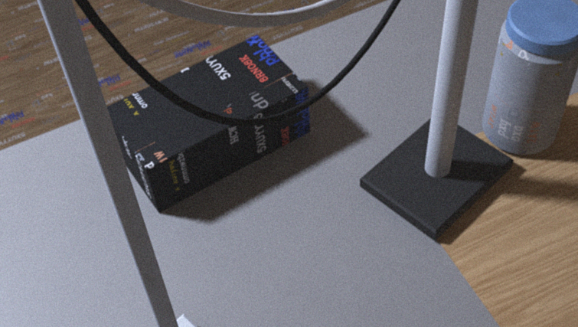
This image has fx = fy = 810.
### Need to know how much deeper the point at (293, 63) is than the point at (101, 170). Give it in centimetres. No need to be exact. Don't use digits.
forty-five centimetres

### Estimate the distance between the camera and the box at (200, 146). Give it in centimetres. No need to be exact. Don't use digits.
sixty-nine centimetres

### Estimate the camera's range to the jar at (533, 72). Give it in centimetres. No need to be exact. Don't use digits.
sixty-six centimetres

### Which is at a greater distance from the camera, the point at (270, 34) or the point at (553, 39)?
the point at (270, 34)

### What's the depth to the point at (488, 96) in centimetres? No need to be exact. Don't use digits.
seventy-two centimetres

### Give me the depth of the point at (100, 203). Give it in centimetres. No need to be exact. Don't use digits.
seventy-three centimetres

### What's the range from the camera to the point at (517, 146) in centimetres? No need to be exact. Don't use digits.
seventy-three centimetres

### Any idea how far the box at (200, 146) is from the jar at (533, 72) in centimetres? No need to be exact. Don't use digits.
twenty-eight centimetres

